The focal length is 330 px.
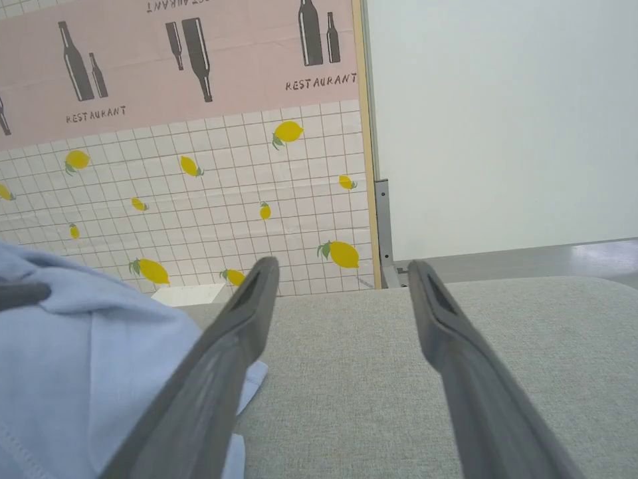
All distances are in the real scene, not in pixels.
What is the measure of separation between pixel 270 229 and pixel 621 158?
1.078 meters

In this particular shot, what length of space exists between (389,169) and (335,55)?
37.8 centimetres

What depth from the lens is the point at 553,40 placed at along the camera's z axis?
33.16 inches

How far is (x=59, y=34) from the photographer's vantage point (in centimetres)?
78.3

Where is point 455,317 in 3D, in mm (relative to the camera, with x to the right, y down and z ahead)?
(34, 19, 80)

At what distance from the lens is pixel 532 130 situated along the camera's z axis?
0.932m

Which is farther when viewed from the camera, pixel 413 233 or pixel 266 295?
pixel 413 233

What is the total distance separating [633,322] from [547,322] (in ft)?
0.288

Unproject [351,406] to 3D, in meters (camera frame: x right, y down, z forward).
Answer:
(0.026, 0.133, 0.260)

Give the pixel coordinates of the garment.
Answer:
(40, 358)

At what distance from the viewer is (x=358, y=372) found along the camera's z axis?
29.5 cm

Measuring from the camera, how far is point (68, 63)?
2.650ft

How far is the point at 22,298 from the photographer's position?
16.9 centimetres

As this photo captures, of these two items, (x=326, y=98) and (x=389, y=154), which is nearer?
(x=326, y=98)

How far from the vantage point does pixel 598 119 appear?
901 millimetres

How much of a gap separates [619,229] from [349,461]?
126.4 cm

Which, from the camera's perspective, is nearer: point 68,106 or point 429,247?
point 68,106

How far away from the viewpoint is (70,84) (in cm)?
82.7
